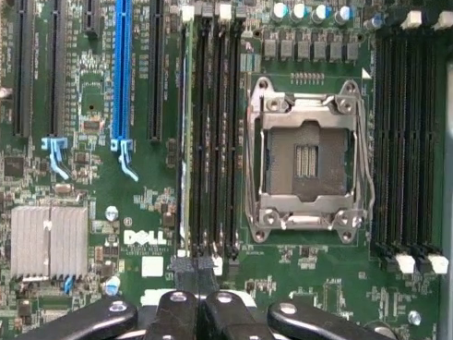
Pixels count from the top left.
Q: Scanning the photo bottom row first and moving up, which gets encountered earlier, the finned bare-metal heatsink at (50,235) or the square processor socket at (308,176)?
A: the finned bare-metal heatsink
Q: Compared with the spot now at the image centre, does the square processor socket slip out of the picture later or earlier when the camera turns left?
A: earlier
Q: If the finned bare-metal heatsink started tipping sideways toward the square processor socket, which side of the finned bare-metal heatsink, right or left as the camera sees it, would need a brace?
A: right
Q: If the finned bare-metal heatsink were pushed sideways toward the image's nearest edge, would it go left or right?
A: left
